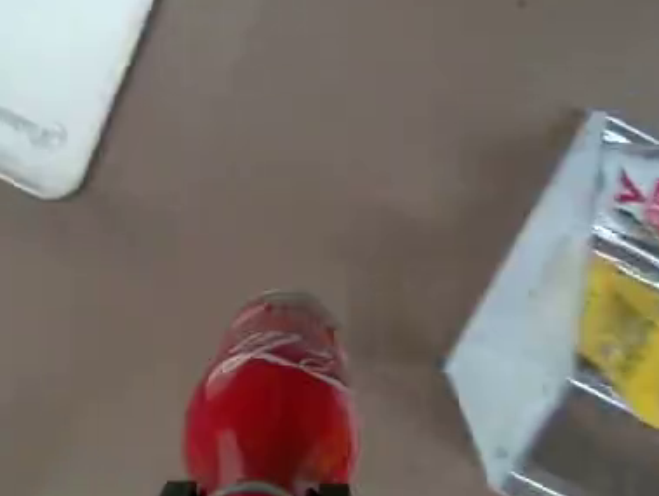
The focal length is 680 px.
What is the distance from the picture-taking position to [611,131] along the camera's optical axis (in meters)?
0.514

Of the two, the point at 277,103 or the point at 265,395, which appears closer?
the point at 265,395

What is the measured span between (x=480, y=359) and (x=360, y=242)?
5.50 inches

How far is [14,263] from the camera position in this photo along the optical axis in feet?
1.921

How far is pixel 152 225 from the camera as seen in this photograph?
575 millimetres

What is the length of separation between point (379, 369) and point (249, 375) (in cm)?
40.9

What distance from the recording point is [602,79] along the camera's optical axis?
0.541m

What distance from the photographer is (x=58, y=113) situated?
1.840 ft

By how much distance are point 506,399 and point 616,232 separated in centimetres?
12.6

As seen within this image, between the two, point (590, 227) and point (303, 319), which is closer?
point (303, 319)

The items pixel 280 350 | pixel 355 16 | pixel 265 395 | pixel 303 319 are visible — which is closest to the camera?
pixel 265 395

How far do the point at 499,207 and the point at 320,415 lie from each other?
1.358 feet

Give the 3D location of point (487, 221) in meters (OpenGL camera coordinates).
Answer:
(0.129, 0.020, -0.562)

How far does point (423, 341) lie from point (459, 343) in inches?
1.21

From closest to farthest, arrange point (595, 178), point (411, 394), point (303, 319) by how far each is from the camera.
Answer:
point (303, 319), point (595, 178), point (411, 394)

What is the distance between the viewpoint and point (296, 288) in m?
0.577

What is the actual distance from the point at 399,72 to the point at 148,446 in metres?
0.396

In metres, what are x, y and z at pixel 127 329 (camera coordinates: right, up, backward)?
(-0.180, -0.073, -0.591)

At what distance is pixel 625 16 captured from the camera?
53.3 centimetres

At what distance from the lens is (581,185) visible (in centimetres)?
48.7

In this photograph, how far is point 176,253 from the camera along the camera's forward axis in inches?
22.75

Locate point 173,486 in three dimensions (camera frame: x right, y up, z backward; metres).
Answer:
(-0.034, -0.051, -0.140)

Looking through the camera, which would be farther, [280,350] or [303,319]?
[303,319]
